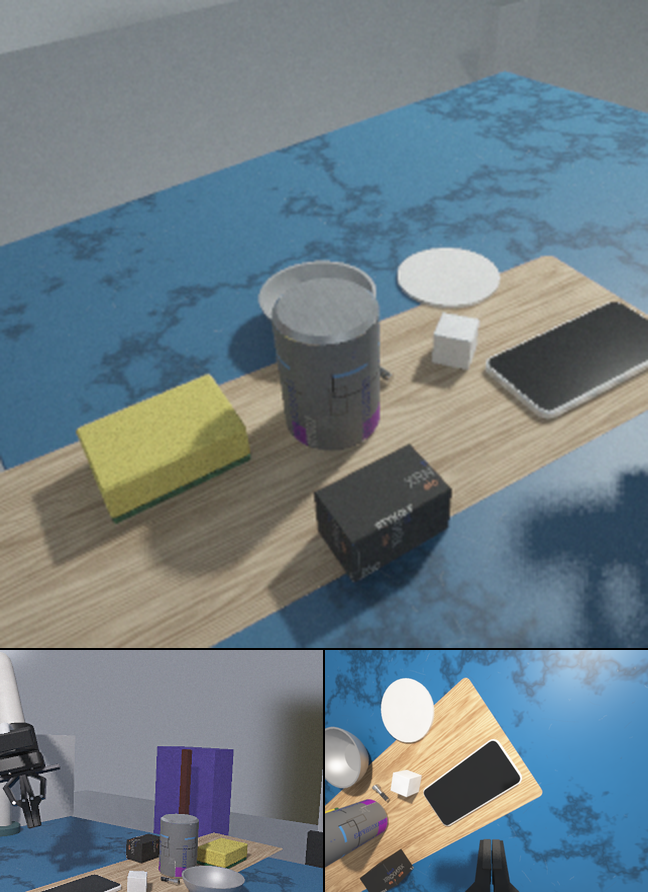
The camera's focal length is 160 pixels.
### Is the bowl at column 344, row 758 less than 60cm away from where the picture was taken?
yes

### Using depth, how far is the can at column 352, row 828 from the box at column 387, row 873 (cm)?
9.9

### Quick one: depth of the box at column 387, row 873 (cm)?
27.7

